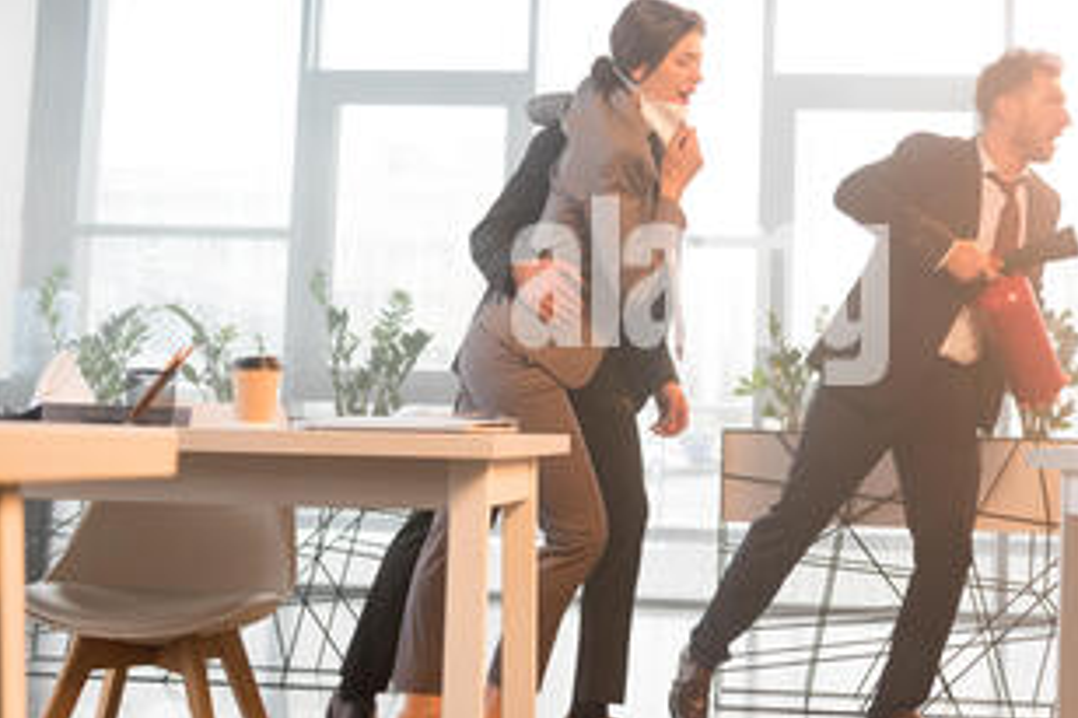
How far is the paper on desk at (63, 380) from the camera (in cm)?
176.8
